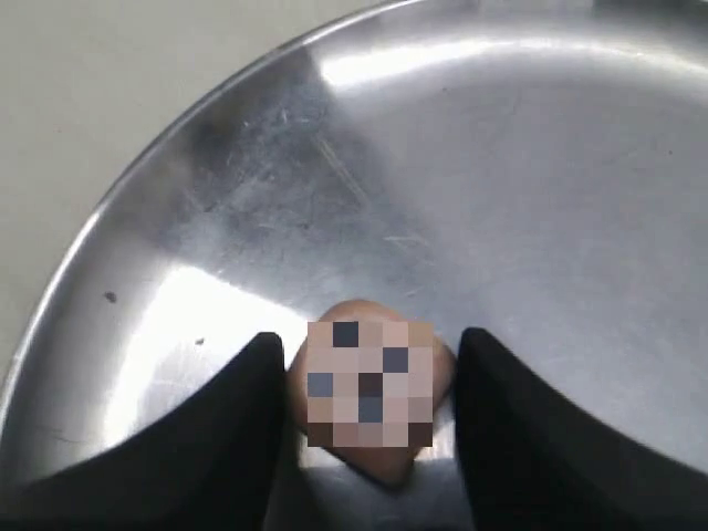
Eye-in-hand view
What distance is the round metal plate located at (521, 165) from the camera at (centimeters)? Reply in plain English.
From the viewpoint of this photo, the round metal plate located at (521, 165) is 15.1 cm away.

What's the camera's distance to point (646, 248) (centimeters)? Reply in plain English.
The camera is separated from point (646, 248) by 13.9 cm.

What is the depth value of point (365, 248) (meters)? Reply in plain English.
The distance between the lens and point (365, 248) is 0.145 m.

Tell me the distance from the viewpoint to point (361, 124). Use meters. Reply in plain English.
The z-distance from the camera to point (361, 124) is 0.161 m.

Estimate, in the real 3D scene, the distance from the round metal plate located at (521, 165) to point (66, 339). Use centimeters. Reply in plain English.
The real-world distance between the round metal plate located at (521, 165) and point (66, 339) is approximately 12.7 cm.

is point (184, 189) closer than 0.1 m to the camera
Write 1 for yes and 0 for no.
0

